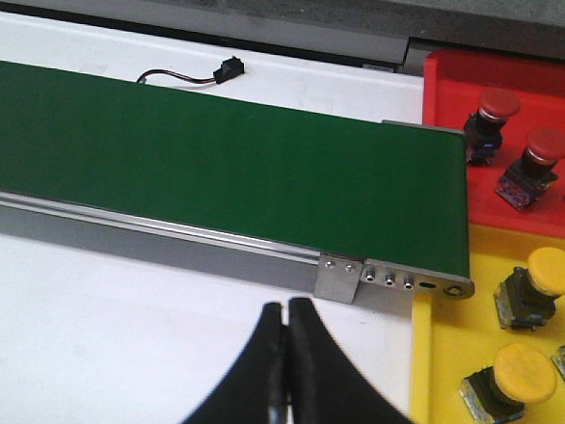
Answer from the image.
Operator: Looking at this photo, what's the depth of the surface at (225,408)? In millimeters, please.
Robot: Approx. 71mm.
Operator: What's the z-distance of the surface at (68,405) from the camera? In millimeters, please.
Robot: Approx. 355mm.
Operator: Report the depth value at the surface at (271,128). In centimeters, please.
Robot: Approx. 43.0cm.
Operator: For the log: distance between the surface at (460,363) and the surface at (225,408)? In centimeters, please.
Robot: Approx. 35.3cm.
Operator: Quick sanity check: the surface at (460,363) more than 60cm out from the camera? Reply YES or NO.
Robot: NO.
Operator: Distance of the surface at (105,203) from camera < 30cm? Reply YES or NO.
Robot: NO.
